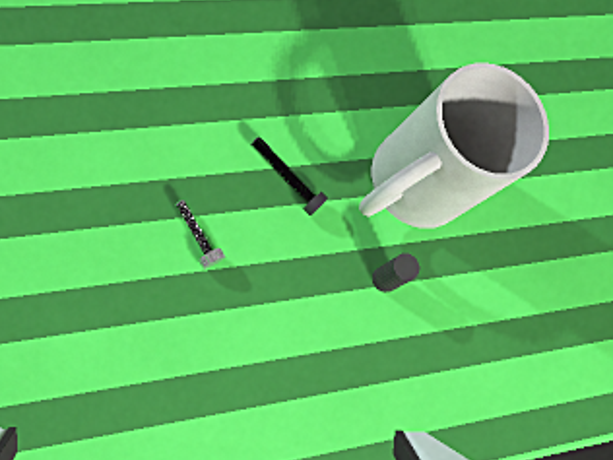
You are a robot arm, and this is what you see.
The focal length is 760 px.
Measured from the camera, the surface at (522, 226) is 0.506m away.
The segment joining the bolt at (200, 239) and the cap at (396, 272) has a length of 0.112m.
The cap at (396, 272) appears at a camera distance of 0.432m.
